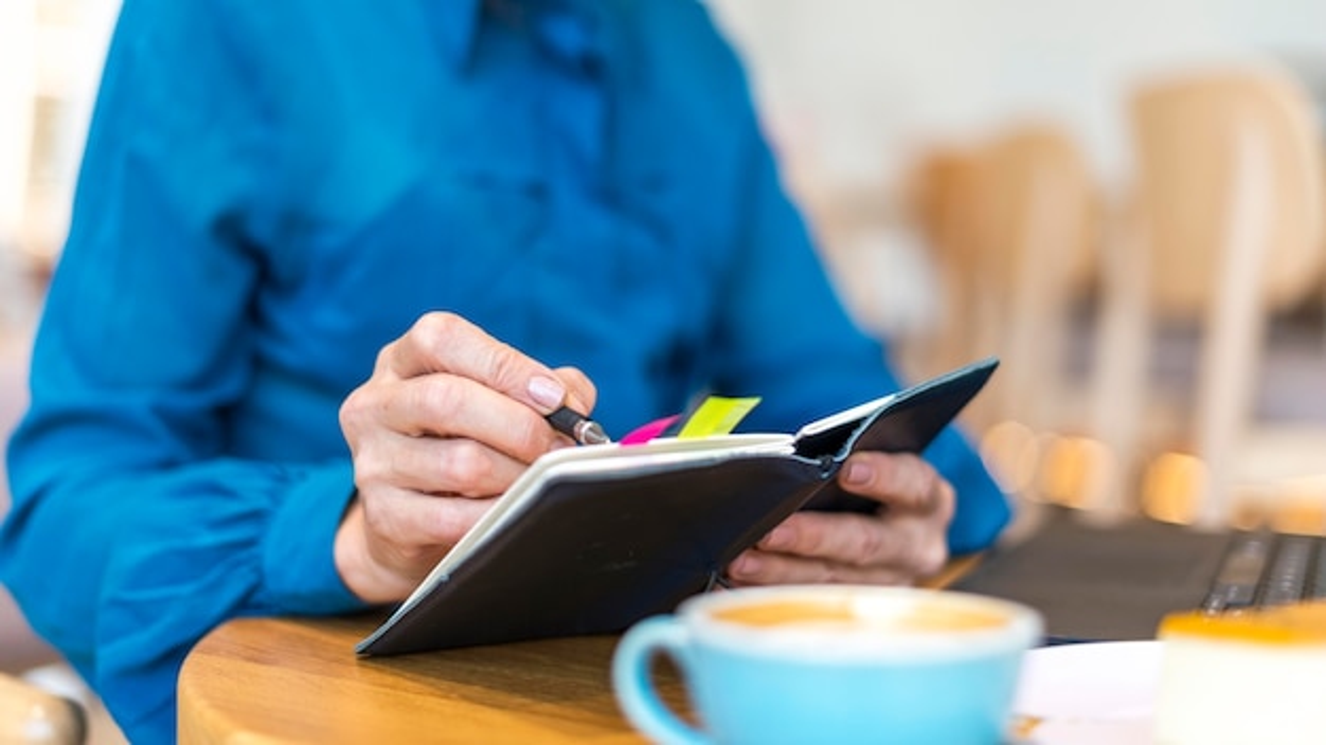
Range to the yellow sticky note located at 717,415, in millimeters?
877 mm
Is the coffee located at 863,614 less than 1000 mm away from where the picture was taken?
yes
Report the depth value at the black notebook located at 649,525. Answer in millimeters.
831 mm
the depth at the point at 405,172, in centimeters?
115.7 cm
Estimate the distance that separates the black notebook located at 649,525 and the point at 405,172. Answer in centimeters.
37.3 cm
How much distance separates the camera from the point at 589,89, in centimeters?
126.6 cm
